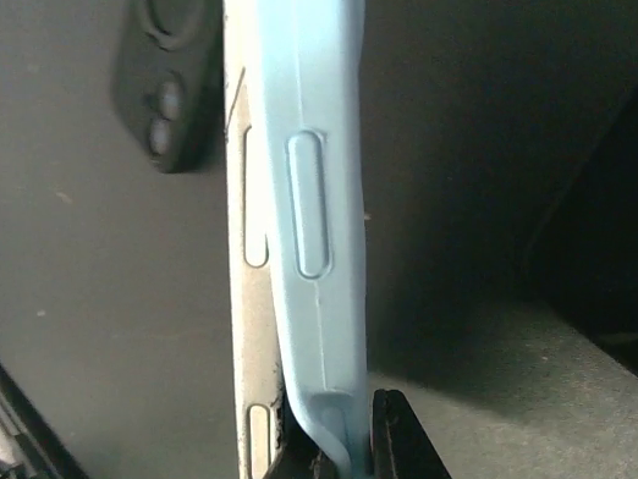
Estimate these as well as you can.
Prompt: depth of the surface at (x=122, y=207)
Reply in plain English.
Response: Maybe 27.8 cm.

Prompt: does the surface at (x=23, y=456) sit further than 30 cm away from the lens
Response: Yes.

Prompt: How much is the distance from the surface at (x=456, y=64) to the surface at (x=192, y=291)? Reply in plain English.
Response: Approximately 16.2 cm.

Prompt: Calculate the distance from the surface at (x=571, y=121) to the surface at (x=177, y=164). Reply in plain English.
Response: That's roughly 15.9 cm.

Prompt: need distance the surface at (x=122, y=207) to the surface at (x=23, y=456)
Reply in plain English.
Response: Roughly 34.8 cm.

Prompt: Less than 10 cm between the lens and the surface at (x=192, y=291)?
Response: No.

